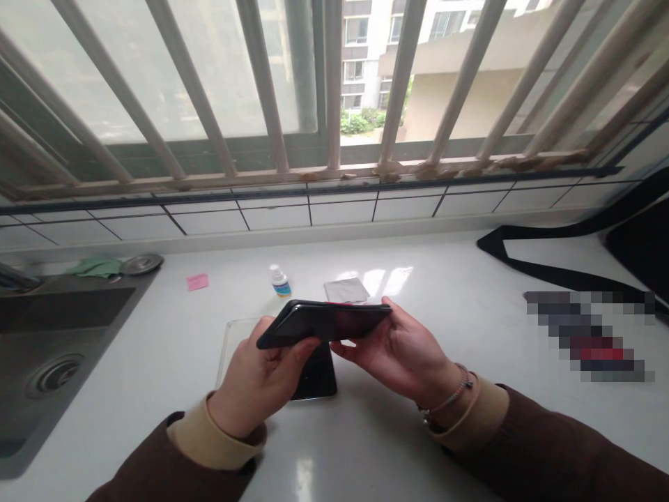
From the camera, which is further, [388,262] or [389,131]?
[388,262]

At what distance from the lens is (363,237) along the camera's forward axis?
0.563m

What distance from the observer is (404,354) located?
0.264m

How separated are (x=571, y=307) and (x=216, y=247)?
0.694 metres

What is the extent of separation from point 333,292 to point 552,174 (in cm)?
57.0

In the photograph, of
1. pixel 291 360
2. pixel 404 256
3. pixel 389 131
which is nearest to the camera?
pixel 291 360

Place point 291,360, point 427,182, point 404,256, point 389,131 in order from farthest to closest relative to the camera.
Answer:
point 404,256 → point 427,182 → point 389,131 → point 291,360

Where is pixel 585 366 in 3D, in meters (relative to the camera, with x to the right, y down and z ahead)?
(0.387, 0.239, 0.375)

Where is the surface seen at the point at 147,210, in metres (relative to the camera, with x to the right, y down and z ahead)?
(-0.391, -0.113, 0.440)

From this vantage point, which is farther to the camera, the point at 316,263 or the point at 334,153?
the point at 316,263

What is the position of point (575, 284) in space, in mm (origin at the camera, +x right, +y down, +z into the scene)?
(444, 84, 449)

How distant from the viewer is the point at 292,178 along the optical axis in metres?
0.434

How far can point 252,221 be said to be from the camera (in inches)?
19.76

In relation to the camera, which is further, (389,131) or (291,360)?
(389,131)

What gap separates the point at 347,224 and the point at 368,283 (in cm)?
19.5

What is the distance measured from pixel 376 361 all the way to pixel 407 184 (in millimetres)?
429

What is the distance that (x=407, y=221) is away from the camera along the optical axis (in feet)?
1.854

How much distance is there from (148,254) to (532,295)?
2.699 feet

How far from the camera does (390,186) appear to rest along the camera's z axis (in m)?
0.476

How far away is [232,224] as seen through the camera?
50.2 centimetres

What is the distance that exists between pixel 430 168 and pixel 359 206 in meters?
0.166

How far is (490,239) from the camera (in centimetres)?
54.9

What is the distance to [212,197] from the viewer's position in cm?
43.9
